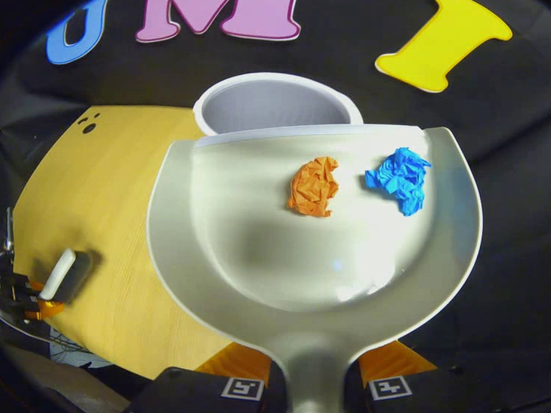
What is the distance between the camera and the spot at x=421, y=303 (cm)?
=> 10.2cm
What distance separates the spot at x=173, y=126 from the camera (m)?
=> 0.568m
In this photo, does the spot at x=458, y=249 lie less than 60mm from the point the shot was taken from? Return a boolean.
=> false
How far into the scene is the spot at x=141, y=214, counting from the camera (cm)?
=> 43.5cm
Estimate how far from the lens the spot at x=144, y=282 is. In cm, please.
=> 36.6cm
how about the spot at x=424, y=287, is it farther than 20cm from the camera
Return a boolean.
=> false
